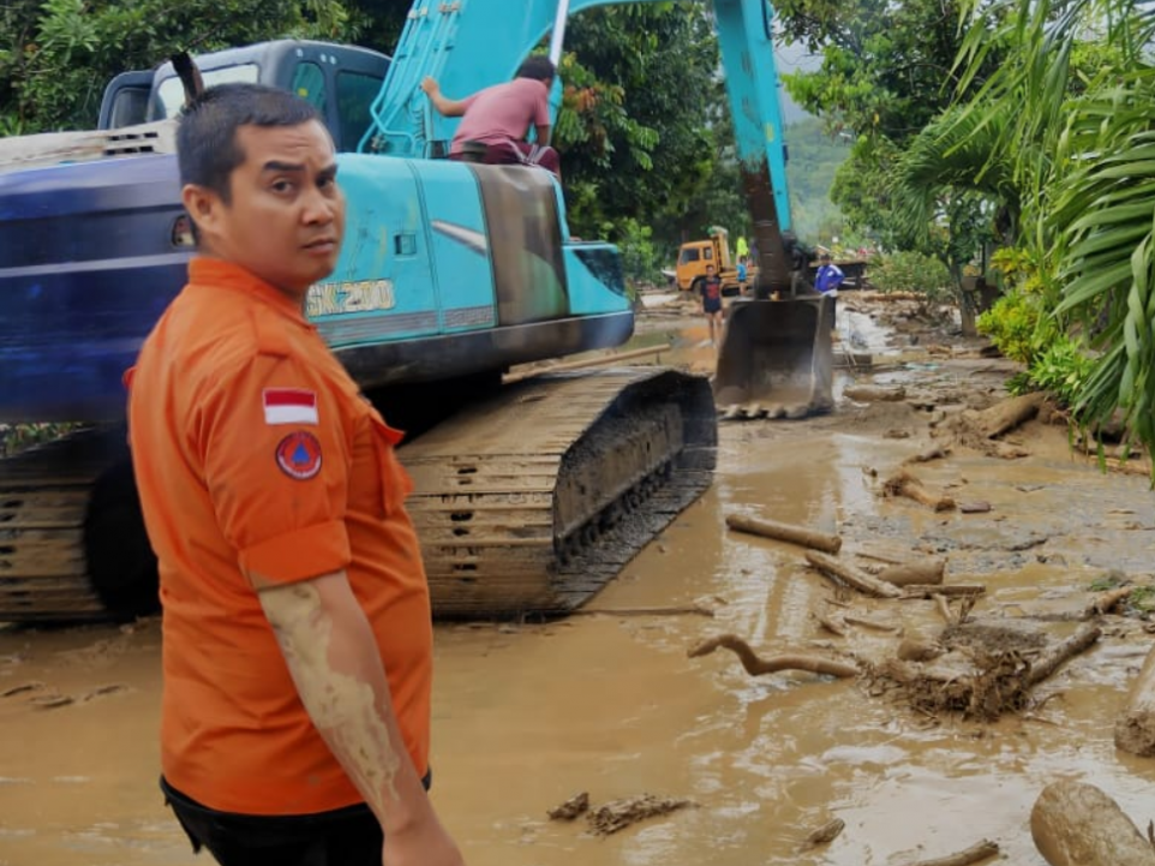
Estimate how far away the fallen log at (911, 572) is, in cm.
587.1
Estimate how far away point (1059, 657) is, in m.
4.691
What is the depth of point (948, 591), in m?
5.707
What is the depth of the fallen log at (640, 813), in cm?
363.9
